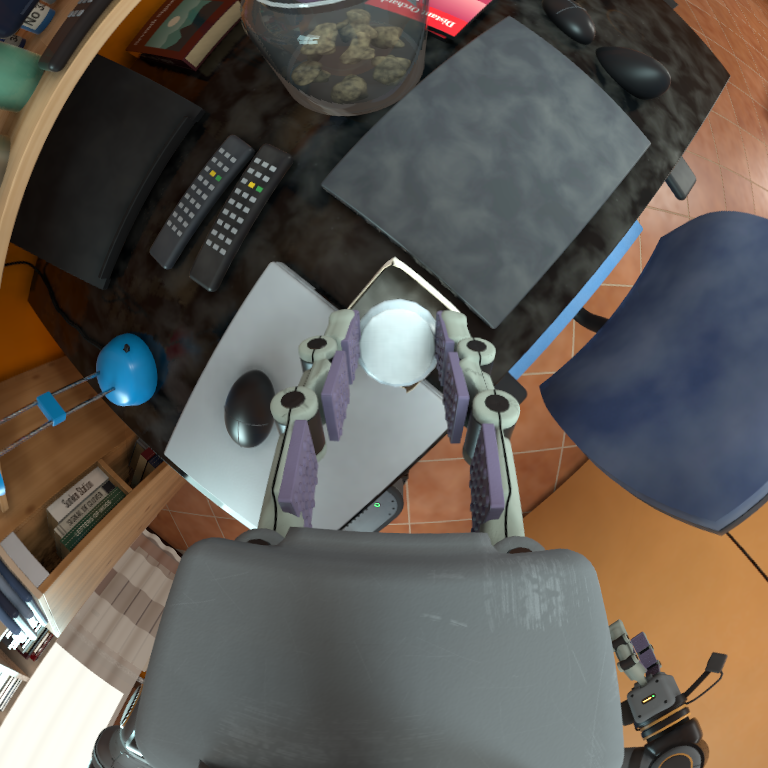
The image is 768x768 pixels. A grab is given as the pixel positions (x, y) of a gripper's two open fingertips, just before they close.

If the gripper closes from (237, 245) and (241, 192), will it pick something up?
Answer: No

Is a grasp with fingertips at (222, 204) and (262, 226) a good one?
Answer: Yes

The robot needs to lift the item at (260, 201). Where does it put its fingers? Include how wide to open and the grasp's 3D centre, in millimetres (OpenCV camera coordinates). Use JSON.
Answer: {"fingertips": [[220, 207], [259, 230]], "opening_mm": 66, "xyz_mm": [-172, -196, 334]}

